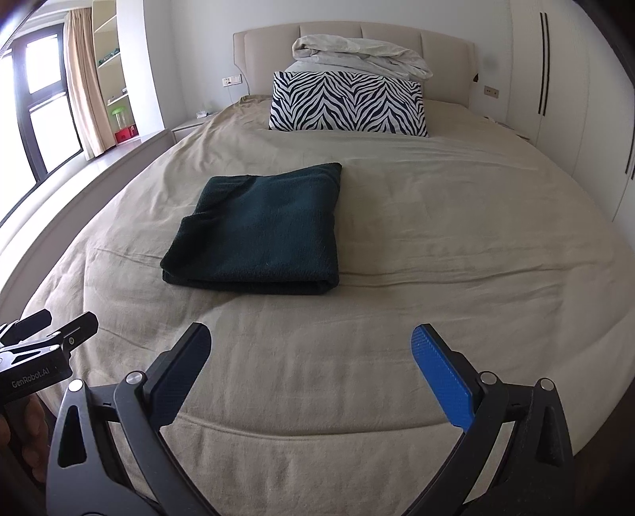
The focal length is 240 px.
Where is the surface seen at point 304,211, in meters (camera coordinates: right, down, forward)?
(-0.012, -0.059, 0.319)

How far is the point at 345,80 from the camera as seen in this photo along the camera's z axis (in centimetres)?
72.3

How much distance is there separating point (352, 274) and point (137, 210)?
0.489m

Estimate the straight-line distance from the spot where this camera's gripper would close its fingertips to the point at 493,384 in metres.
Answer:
0.094

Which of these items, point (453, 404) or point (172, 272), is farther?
point (172, 272)

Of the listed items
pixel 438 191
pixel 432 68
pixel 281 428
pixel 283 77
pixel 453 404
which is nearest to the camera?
pixel 453 404

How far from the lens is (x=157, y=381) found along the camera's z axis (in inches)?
2.50

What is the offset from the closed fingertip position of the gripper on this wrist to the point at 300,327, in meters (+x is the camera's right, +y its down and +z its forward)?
(-0.014, 0.036, 0.117)

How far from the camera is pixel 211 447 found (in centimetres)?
15.1

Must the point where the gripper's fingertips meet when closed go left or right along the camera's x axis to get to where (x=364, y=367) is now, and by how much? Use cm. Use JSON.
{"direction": "right", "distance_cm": 4.6}

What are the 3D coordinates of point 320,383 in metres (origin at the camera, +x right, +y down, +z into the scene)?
(0.006, 0.114, 0.200)

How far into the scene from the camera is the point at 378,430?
16.3 cm

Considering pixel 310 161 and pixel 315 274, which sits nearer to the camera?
pixel 315 274

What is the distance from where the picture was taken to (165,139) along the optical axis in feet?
4.984

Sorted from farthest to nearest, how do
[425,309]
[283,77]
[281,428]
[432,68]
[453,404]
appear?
[432,68]
[283,77]
[425,309]
[281,428]
[453,404]

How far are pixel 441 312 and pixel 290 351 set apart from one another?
169 mm

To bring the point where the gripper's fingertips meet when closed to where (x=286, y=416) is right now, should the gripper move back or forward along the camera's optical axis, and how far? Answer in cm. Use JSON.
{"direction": "forward", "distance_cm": 4.8}

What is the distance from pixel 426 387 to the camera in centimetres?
18.6

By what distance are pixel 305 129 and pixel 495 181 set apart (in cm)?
64.2

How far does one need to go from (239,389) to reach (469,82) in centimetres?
222.9

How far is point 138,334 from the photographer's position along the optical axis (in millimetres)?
235

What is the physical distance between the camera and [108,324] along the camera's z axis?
238mm

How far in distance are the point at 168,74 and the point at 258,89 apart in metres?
0.863

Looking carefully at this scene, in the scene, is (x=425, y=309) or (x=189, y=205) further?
(x=189, y=205)

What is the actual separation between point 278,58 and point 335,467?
6.606 feet

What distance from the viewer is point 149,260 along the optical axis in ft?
1.067

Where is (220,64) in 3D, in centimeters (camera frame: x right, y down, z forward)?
(-76.3, -157.1, 144.6)
